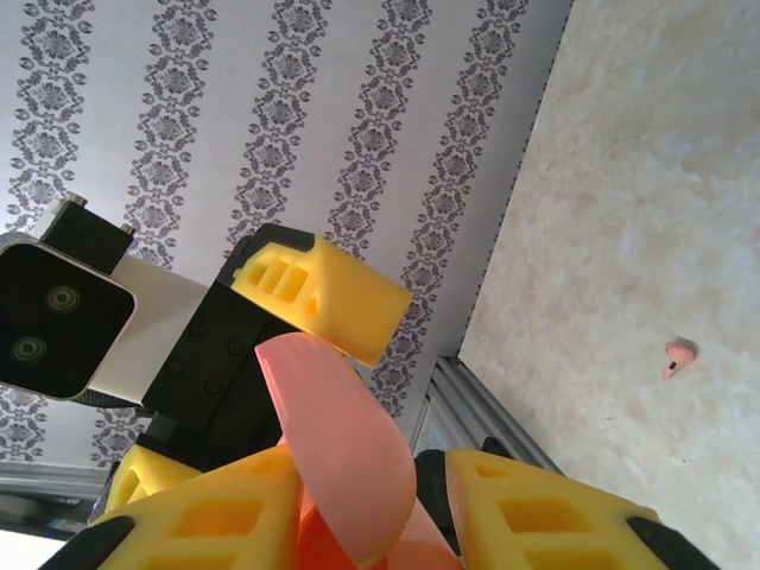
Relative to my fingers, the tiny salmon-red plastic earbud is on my right.
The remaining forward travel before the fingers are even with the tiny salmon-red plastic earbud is 231 mm.
